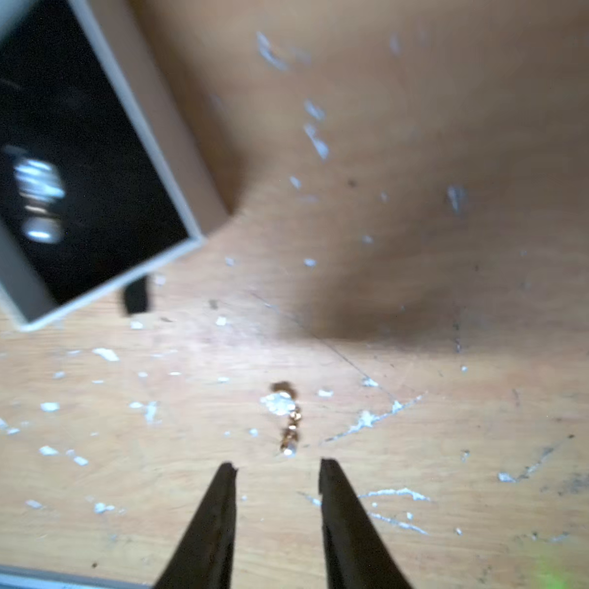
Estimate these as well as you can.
gripper tip distance to the earring at pixel (x=40, y=185) (inches): 4.4
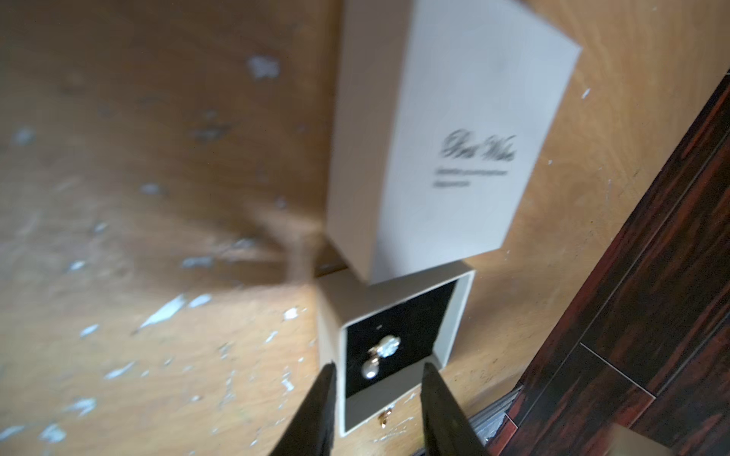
gripper tip distance to the small white box at pixel (x=454, y=73) (inches): 3.8
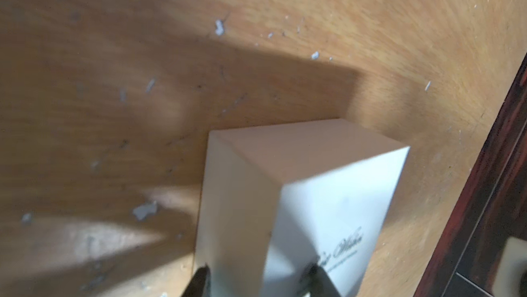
gripper tip distance to the small white box at pixel (x=300, y=185) (inches): 1.7
